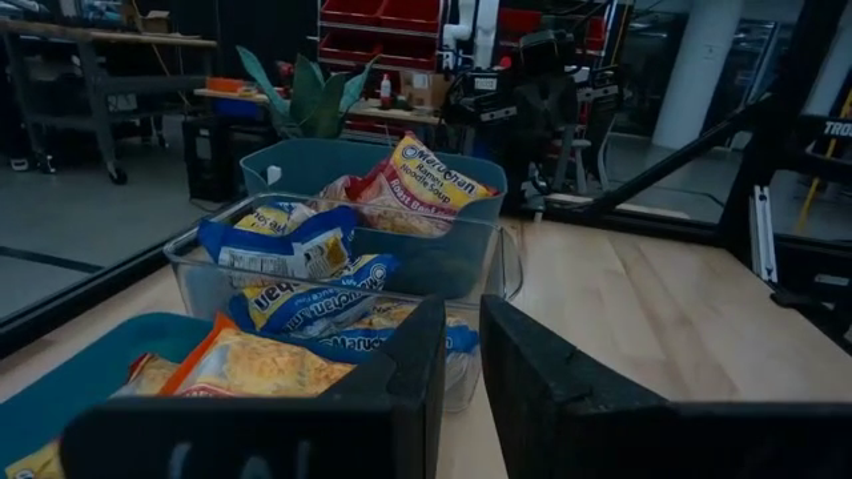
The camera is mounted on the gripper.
Do you need to move left to be aligned with the packet at (x=288, y=308)?
Options: No | Yes
Yes
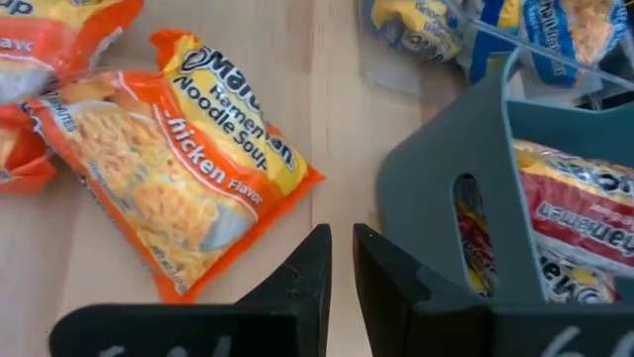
Do you need to move left to be aligned with the red Maruchan packet at (x=57, y=33)?
Options: No | Yes
Yes
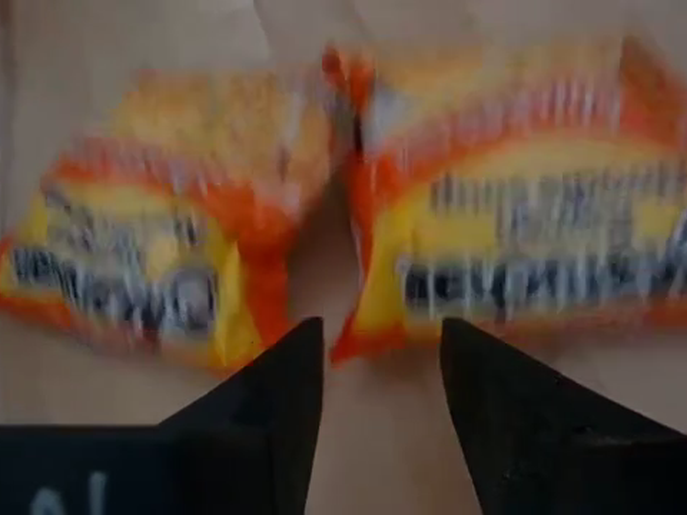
Do you need to move left to be aligned with the packet at (x=550, y=213)?
Options: Yes | No
No
